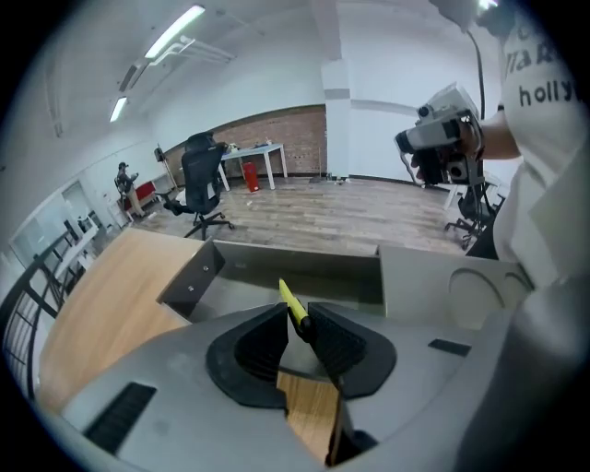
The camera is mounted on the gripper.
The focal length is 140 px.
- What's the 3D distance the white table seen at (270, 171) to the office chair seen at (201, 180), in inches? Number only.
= 57.8
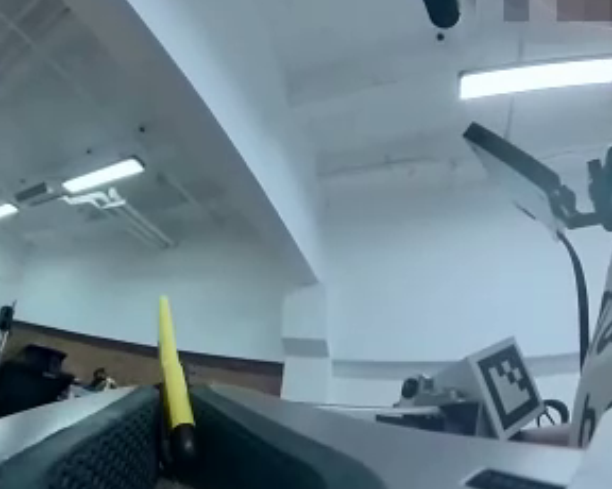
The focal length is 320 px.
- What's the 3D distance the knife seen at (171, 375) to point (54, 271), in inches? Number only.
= 229.6
